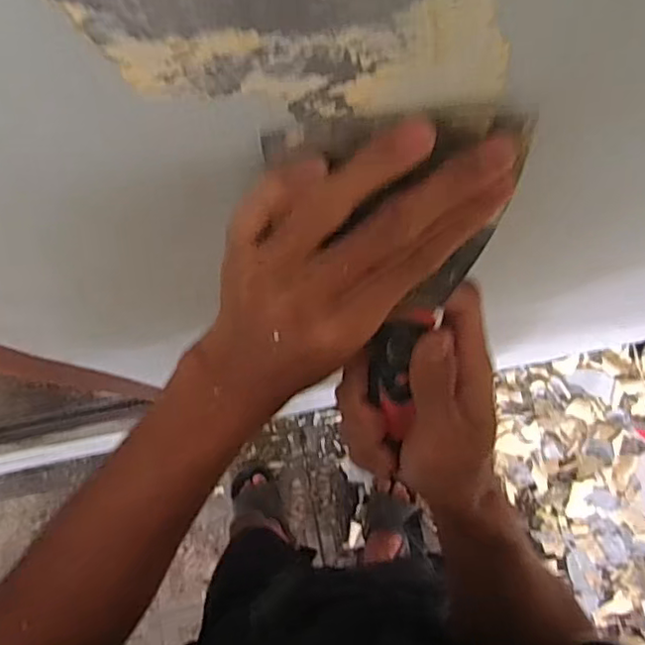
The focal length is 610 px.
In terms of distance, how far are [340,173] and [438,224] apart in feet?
0.142

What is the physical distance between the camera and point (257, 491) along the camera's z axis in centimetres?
148.3

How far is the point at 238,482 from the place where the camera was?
1.484 m

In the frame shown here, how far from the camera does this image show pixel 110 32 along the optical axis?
0.501ft

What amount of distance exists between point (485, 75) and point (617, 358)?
1365mm

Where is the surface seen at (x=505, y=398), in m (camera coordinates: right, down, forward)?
(0.454, 0.187, 1.454)

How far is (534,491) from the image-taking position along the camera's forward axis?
4.707 ft

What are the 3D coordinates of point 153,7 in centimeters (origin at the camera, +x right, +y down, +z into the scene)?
(-3.9, -7.5, 14.7)

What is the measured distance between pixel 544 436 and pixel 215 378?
4.257 feet

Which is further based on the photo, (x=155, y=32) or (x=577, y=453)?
(x=577, y=453)

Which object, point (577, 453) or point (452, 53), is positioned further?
point (577, 453)

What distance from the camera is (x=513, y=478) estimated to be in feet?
4.747

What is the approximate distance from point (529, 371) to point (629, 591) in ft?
1.818

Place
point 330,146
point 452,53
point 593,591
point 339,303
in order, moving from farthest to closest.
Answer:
point 593,591, point 339,303, point 330,146, point 452,53

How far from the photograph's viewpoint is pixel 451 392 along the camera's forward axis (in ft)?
0.903

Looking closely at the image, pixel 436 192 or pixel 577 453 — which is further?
pixel 577 453

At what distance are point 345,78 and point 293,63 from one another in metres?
0.019

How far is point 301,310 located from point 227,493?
132.1 cm

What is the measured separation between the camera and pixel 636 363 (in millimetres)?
1370

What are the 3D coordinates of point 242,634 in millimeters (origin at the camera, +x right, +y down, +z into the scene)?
(-75, 303, 603)

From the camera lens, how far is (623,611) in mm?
1357

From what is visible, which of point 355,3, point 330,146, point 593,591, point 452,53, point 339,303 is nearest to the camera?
point 355,3

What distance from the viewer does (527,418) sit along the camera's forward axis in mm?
1438
